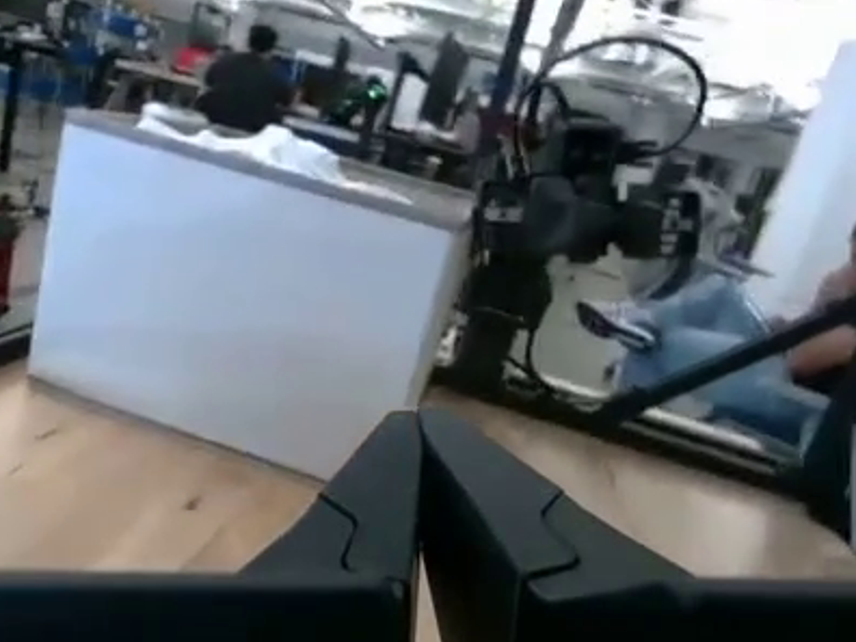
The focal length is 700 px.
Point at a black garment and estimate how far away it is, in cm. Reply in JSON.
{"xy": [247, 96], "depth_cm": 355.6}
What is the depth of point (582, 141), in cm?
57.4
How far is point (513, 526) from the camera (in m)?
0.07
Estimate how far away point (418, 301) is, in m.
0.47
